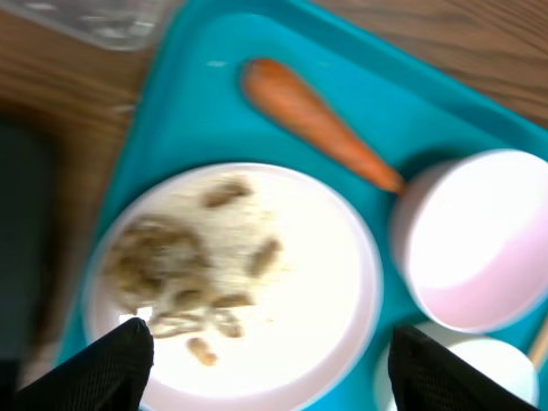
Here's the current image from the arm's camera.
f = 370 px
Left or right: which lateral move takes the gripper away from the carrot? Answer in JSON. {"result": "left"}
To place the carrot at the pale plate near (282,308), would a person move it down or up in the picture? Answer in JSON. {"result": "down"}
